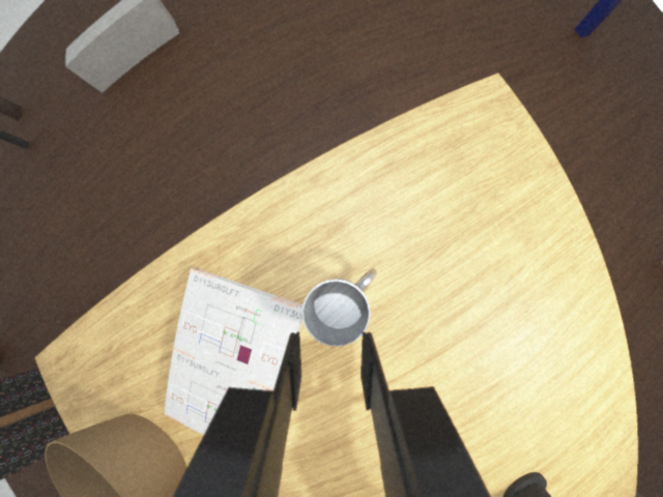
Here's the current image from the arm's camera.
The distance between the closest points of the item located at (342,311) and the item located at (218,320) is 0.8cm.
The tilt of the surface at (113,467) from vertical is 3°.
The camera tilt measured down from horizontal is 85°.
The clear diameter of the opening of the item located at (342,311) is 6.8cm.
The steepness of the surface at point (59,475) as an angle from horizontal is 87°.
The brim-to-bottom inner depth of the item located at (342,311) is 8.2cm.
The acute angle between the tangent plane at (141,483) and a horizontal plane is 85°.
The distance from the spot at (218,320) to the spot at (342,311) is 16.8cm.
